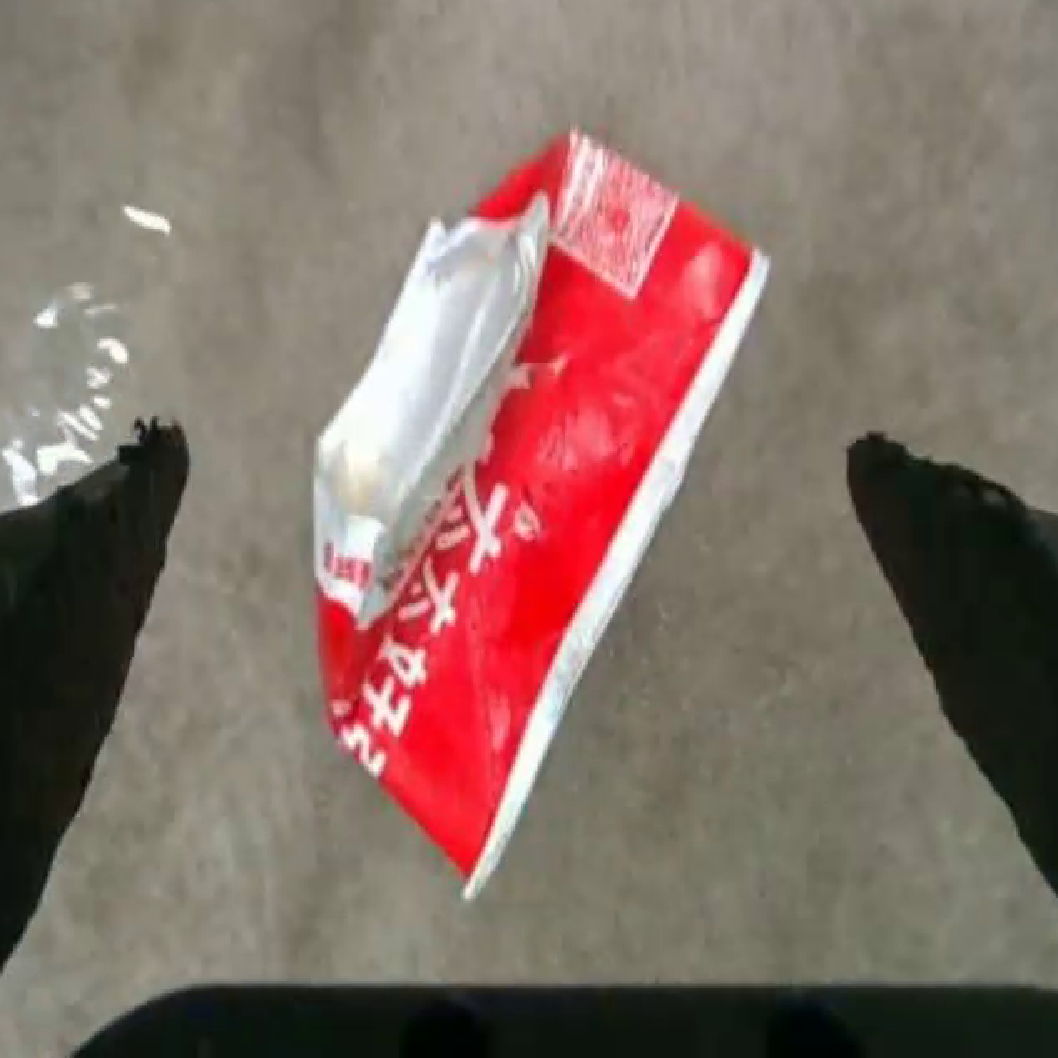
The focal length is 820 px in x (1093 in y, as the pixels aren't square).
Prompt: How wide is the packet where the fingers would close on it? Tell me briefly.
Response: Something like 0.098 m.

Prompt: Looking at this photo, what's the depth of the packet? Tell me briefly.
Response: 0.228 m from the camera.

